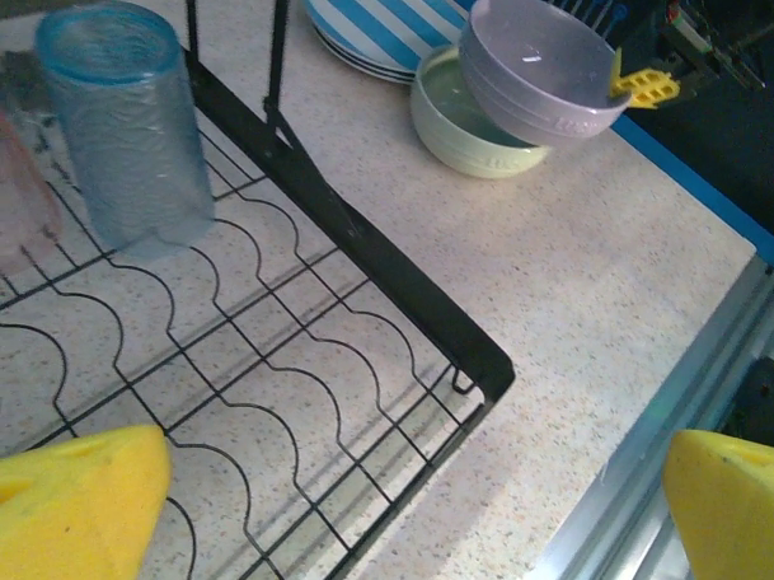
For the shortest reach from an image edge to the blue-grey tumbler, should the arm enter from the left or right edge? Left.
Relative to the blue-grey tumbler, is a rightward gripper move in the camera view a move away from or toward it? Away from.
